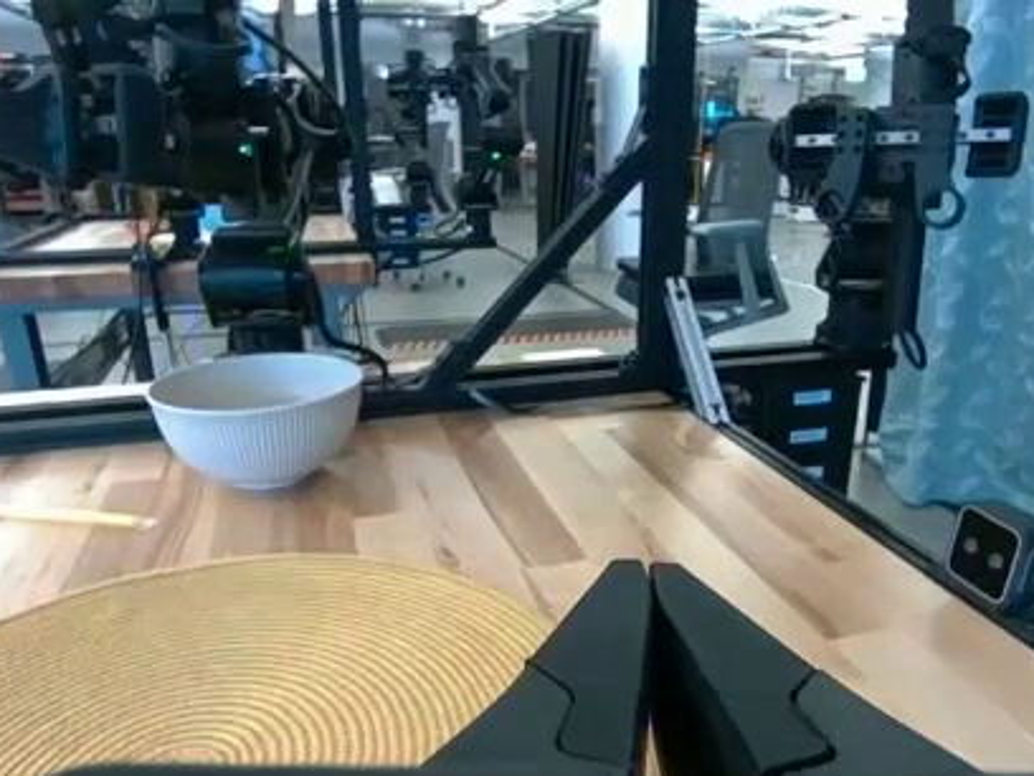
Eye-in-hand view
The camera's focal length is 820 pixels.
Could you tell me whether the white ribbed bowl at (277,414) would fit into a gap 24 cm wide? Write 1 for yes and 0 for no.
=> 1
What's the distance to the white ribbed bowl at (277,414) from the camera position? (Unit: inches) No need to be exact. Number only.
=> 22
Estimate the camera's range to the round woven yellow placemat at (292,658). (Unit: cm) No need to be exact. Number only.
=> 40
